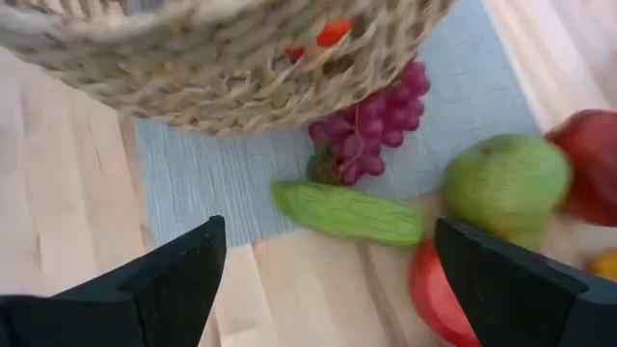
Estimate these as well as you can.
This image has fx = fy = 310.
Seen from the camera, does reaching the red tomato near x=438, y=307 from its right put the hand between the green cucumber and the red tomato near x=438, y=307?
A. no
B. yes
A
Which way would you flick the red tomato near x=438, y=307, left or right from the camera's view, to widen its gap to the green cucumber?
A. left
B. right
B
Discarding the one that sits lower in the picture, which of the red apple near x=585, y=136 or the green cucumber is kept?
A. the green cucumber
B. the red apple
B
